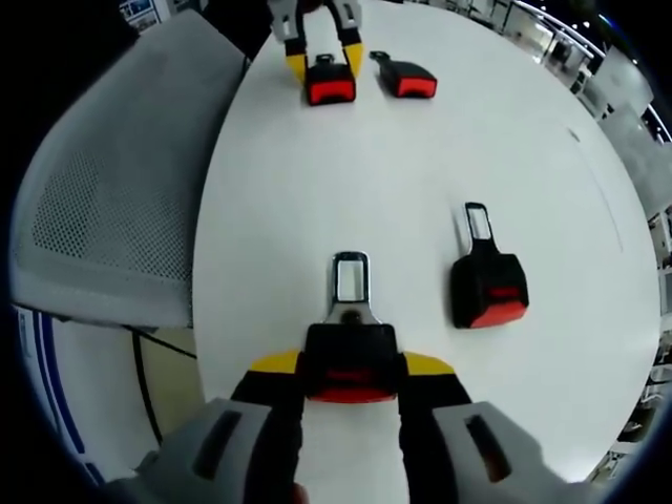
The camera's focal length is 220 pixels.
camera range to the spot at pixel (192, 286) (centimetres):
15.5
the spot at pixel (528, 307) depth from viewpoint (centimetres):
12.7
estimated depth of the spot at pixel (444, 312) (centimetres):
13.1
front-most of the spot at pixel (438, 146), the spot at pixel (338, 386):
spot at pixel (338, 386)
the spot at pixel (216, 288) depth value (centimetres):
13.9
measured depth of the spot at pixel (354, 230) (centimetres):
14.8
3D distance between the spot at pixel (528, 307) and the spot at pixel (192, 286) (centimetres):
27.5
